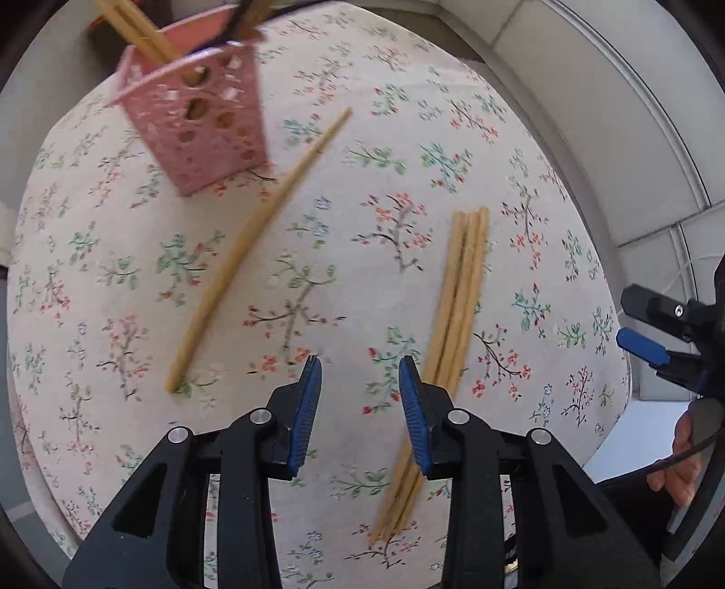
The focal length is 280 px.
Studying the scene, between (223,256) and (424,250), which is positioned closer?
(223,256)

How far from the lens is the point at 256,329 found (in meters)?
0.150

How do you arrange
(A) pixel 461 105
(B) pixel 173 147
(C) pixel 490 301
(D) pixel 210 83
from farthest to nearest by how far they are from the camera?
(A) pixel 461 105
(C) pixel 490 301
(B) pixel 173 147
(D) pixel 210 83

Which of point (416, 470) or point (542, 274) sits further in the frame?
point (542, 274)

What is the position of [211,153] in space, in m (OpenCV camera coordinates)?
(-0.090, -0.085, 0.134)

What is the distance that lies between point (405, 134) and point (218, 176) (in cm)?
14.3

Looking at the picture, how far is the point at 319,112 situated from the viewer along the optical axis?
0.183 metres

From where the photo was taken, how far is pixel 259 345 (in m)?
0.148

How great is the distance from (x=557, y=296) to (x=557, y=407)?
0.305ft

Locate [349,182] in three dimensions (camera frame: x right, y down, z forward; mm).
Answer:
(-9, -76, 176)

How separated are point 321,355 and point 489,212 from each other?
0.520ft

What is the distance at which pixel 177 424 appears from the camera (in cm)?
12.9

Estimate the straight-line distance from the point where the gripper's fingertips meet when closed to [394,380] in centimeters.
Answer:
3.7

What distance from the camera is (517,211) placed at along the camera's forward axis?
19.9 centimetres

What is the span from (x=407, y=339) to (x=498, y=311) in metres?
0.072

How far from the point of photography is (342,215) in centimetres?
17.1

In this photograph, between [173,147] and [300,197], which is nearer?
[173,147]

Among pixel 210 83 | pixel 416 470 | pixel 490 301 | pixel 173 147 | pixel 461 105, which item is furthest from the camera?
pixel 461 105

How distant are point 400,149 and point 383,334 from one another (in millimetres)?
136

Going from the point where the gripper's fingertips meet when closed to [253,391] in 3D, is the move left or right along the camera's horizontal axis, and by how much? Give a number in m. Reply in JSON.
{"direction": "left", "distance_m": 0.061}

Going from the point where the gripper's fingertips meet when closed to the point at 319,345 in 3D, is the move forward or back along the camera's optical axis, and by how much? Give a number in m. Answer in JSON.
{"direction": "forward", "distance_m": 0.024}

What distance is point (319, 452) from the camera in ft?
0.470

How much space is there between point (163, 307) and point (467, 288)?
0.634 feet

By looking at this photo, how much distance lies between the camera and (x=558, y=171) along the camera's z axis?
595mm

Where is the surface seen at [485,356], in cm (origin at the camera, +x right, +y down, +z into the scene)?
(8.2, 4.0, 17.1)

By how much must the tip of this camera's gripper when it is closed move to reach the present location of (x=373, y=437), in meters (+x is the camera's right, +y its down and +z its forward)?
(0.007, 0.048, 0.020)

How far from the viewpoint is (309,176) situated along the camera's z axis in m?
0.172
